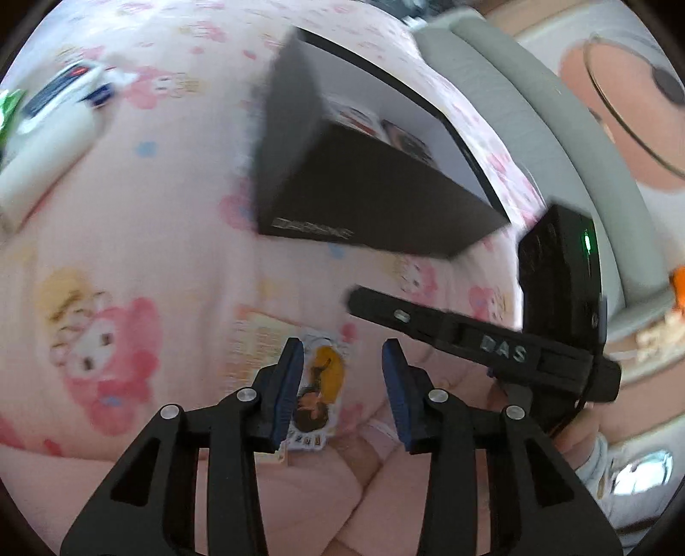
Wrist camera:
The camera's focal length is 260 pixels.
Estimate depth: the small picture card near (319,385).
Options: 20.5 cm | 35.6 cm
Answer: 20.5 cm
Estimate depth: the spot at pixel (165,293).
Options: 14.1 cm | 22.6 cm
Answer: 14.1 cm
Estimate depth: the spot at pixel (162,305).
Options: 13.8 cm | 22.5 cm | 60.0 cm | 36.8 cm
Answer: 13.8 cm
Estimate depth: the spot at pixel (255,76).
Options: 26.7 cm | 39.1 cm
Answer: 26.7 cm
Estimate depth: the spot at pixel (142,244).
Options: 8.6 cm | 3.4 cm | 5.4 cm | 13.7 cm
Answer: 13.7 cm
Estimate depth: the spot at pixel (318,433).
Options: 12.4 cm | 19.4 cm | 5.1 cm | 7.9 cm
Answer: 19.4 cm
